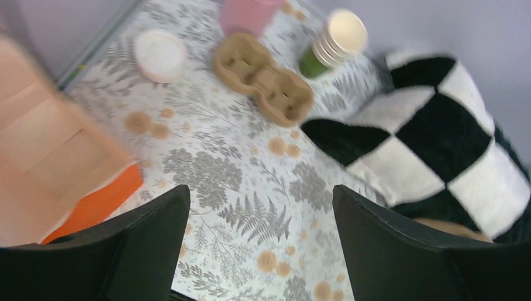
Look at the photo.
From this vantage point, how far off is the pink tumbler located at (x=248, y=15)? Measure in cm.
51.3 cm
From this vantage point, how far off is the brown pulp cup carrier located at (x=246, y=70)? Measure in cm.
56.2 cm
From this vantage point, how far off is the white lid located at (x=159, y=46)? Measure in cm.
48.7 cm
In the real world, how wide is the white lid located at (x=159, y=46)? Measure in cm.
8.7 cm
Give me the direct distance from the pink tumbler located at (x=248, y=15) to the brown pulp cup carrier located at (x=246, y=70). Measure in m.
0.104 m
